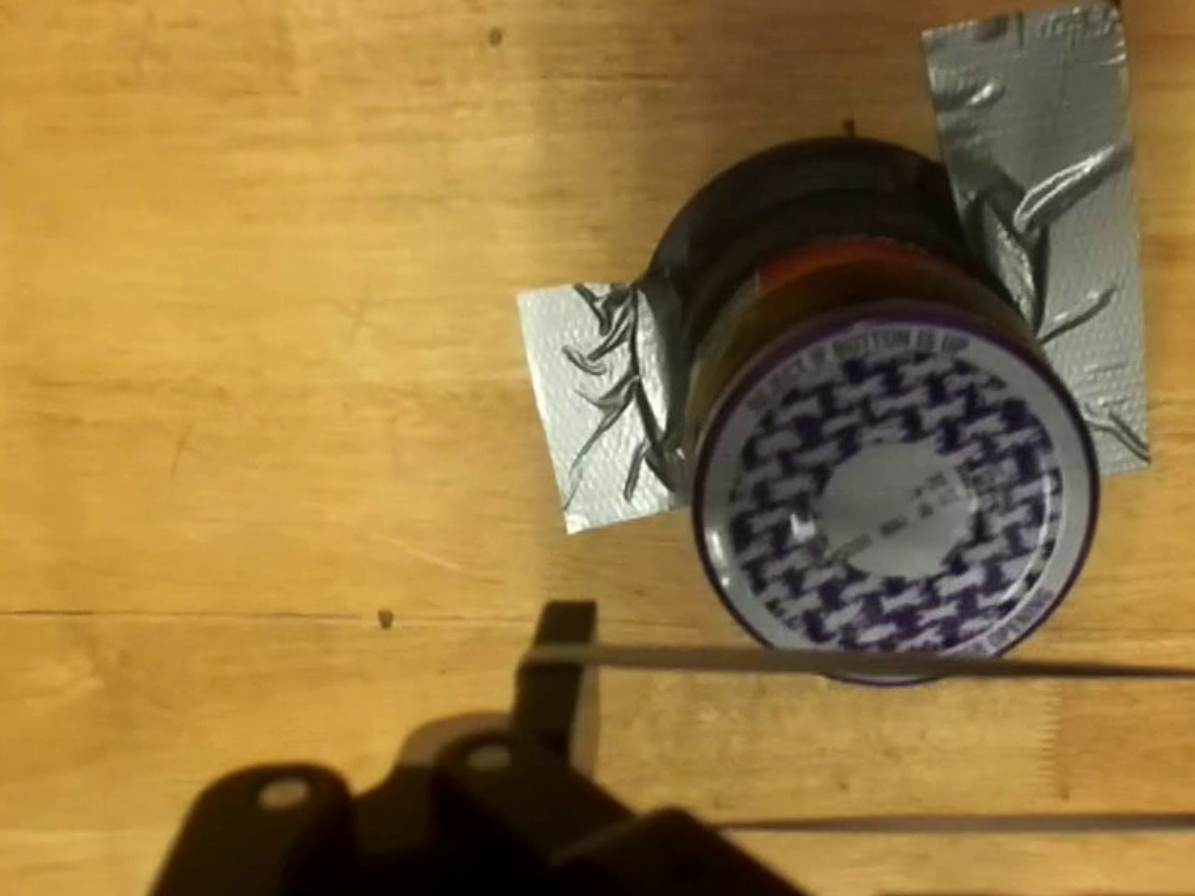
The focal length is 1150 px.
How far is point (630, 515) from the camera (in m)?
0.331
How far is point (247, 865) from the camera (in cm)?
9.6
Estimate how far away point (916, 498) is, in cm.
18.0
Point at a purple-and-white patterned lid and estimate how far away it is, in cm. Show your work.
Location: (897, 455)
Opposite edges: (695, 469), (1097, 487)
Size in pixels = √((1097 − 695)² + (487 − 469)²) = 402 px
True size ≈ 6.3 cm
Distance = focal length × true size ÷ size in pixels = 1150 × 6.3 ÷ 402 = 18.0 cm
